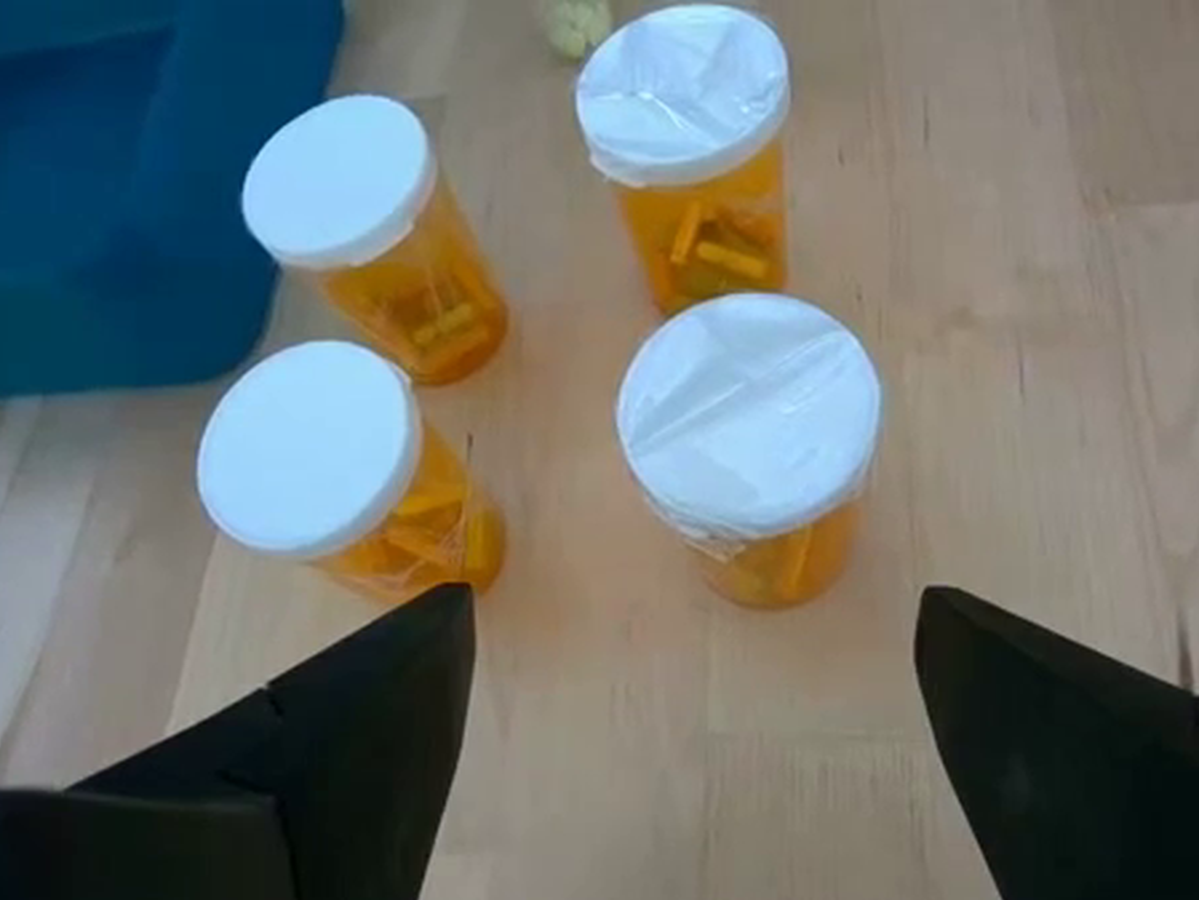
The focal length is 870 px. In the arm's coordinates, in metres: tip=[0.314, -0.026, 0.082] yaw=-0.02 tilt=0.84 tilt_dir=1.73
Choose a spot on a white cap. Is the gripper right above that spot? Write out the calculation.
White cap: pixel (687, 76)
Spot straight below the gripper: (745, 765)
Gap right in the picture ≈ 0.002 m
Gap up in the picture ≈ 0.129 m
Picture right, in the arm's axes = (cos(yaw), sin(yaw)) = (cos(-0.02), sin(-0.02)) = (1.000, -0.020)
Picture up, in the arm's axes = (-sin(yaw), cos(yaw)) = (0.020, 1.000)
Move = gap right × picture right + gap up × picture up = 0.002 × (1.000, -0.020) + 0.129 × (0.020, 1.000) = (0.005, 0.129) m
New position = tip + move = (0.314, -0.026) + (0.005, 0.129) = (0.319, 0.103) m
Length of the move = √(0.005² + 0.129²) = 0.129 m
Lined up (within 0.02 m)? 0.129 ≥ 0.02, so no
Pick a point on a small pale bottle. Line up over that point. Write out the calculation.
Small pale bottle: pixel (335, 484)
Spot straight below the gripper: (745, 765)
Gap right in the picture ≈ -0.069 m
Gap up in the picture ≈ 0.043 m
Picture right, in the arm's axes = (cos(yaw), sin(yaw)) = (cos(-0.02), sin(-0.02)) = (1.000, -0.020)
Picture up, in the arm's axes = (-sin(yaw), cos(yaw)) = (0.020, 1.000)
Move = gap right × picture right + gap up × picture up = -0.069 × (1.000, -0.020) + 0.043 × (0.020, 1.000) = (-0.068, 0.044) m
New position = tip + move = (0.314, -0.026) + (-0.068, 0.044) = (0.246, 0.018) m
Length of the move = √((-0.068)² + 0.044²) = 0.081 m
Lined up before the move (within 0.02 m)? 0.081 ≥ 0.02, so no
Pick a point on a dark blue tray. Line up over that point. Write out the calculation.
Dark blue tray: pixel (4, 142)
Spot straight below the gripper: (745, 765)
Gap right in the picture ≈ -0.276 m
Gap up in the picture ≈ 0.248 m
Picture right, in the arm's axes = (cos(yaw), sin(yaw)) = (cos(-0.02), sin(-0.02)) = (1.000, -0.020)
Picture up, in the arm's axes = (-sin(yaw), cos(yaw)) = (0.020, 1.000)
Move = gap right × picture right + gap up × picture up = -0.276 × (1.000, -0.020) + 0.248 × (0.020, 1.000) = (-0.271, 0.254) m
New position = tip + move = (0.314, -0.026) + (-0.271, 0.254) = (0.043, 0.228) m
Length of the move = √((-0.271)² + 0.254²) = 0.371 m
Lined up before the move (within 0.02 m)? 0.371 ≥ 0.02, so no
